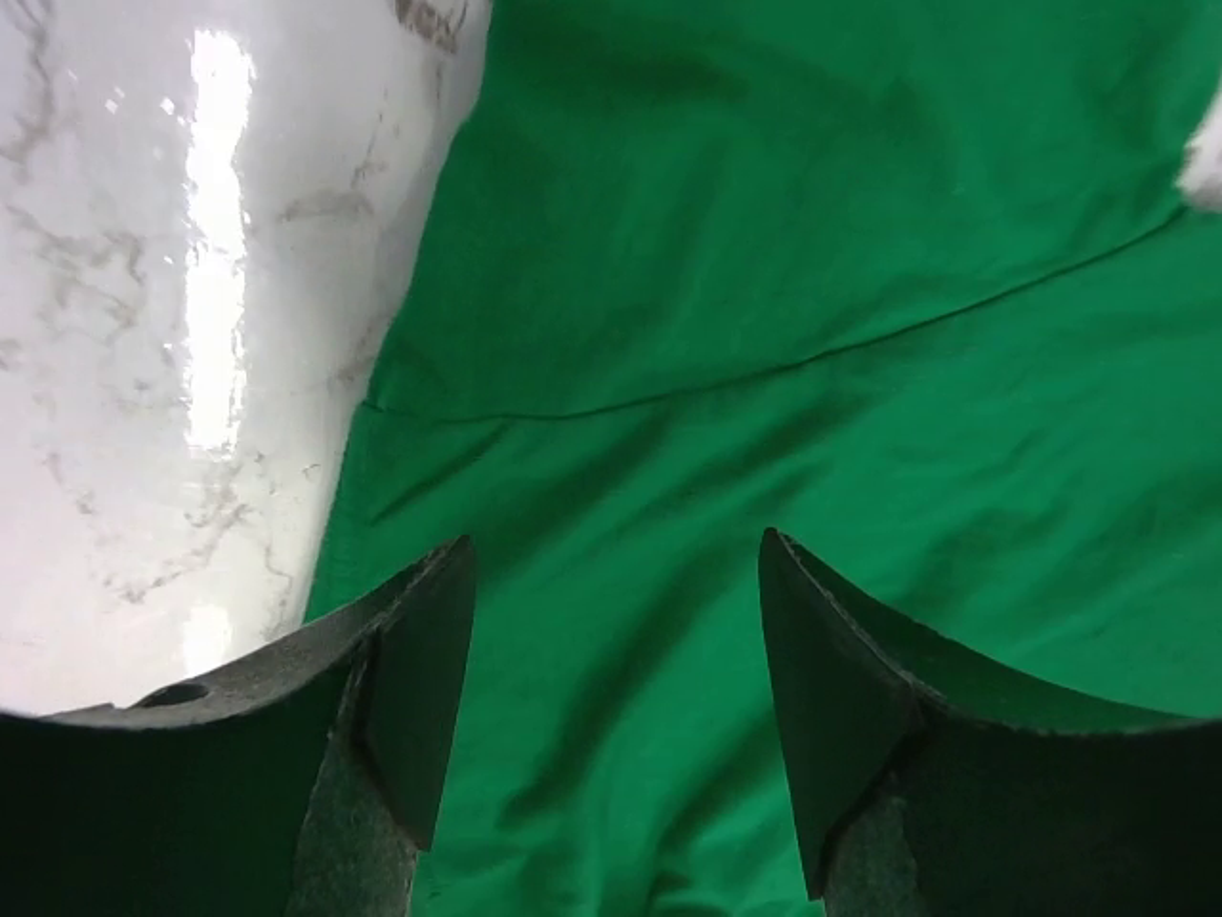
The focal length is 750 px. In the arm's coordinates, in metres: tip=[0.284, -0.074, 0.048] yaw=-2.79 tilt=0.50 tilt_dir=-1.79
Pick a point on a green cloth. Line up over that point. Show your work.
Green cloth: at (854, 276)
Going straight down, the gripper lands at: (569, 468)
Offset right in the picture ≈ 0.071 m
Offset up in the picture ≈ 0.042 m
Picture right, in the arm's axes = (cos(yaw), sin(yaw)) = (cos(-2.79), sin(-2.79)) = (-0.939, -0.344)
Picture up, in the arm's axes = (-sin(yaw), cos(yaw)) = (0.344, -0.939)
Move = offset right * picture right + offset up * picture up = 0.071 * (-0.939, -0.344) + 0.042 * (0.344, -0.939) = (-0.052, -0.064) m
Target = tip + move = (0.284, -0.074) + (-0.052, -0.064) = (0.232, -0.138) m
Length of the move = sqrt((-0.052)^2 + (-0.064)^2) = 0.082 m
Already lined up (within 0.02 m)? 0.082 >= 0.02, so no
